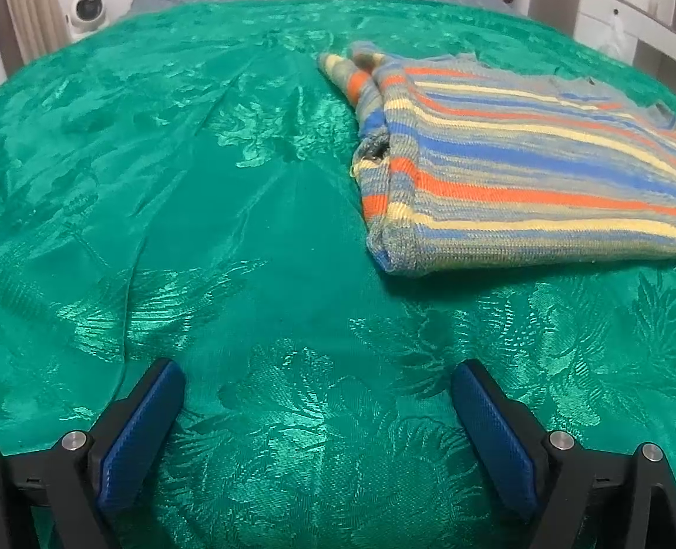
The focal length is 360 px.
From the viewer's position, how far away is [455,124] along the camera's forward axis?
0.155 meters

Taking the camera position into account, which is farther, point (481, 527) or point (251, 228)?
point (251, 228)

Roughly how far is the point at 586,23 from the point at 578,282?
170.7cm

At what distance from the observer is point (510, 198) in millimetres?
124

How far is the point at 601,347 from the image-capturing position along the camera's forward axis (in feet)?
0.326

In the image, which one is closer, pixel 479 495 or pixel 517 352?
pixel 479 495

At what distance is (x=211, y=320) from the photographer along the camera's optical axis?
0.338 ft

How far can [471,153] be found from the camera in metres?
0.140

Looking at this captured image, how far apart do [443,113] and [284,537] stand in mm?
182

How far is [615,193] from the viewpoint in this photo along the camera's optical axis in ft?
0.431

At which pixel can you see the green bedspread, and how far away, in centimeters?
(262, 228), 12.9 centimeters

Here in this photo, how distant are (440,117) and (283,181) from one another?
0.082 m

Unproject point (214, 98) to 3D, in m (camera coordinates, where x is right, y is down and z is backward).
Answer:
(-0.080, -0.115, -0.207)

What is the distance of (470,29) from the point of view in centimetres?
45.7

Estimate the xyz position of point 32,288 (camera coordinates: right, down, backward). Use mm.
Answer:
(-120, 7, -105)

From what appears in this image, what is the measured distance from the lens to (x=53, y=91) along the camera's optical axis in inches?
10.84

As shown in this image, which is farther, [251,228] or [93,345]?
[251,228]

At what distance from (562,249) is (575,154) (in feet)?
0.249
